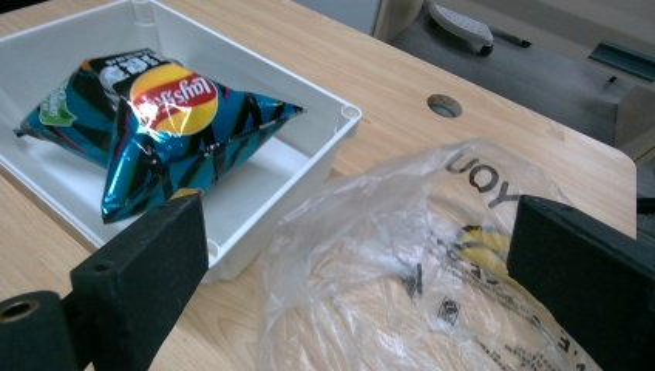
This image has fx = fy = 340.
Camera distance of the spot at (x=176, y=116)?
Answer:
0.23 m
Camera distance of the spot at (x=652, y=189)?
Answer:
1.37 m
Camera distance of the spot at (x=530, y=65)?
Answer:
1.77 m
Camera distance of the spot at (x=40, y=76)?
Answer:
0.32 m
